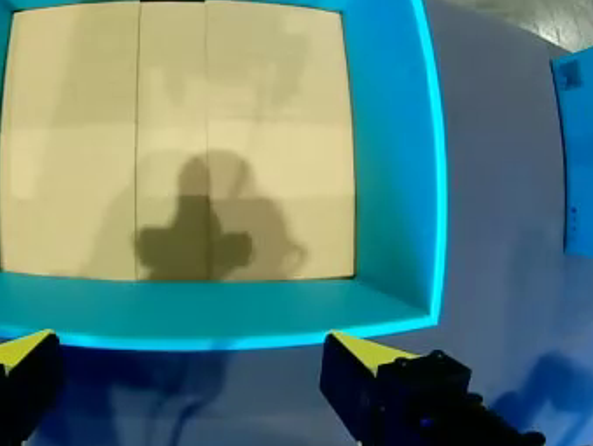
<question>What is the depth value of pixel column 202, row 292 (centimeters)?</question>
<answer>30.0cm</answer>
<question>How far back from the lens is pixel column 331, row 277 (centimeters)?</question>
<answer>36.7cm</answer>
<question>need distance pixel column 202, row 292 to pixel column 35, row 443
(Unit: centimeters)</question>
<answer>29.1cm</answer>
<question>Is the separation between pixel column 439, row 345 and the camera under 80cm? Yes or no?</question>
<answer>yes</answer>
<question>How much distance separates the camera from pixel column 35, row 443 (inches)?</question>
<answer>11.6in</answer>
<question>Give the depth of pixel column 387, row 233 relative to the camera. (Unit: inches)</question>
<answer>12.2in</answer>
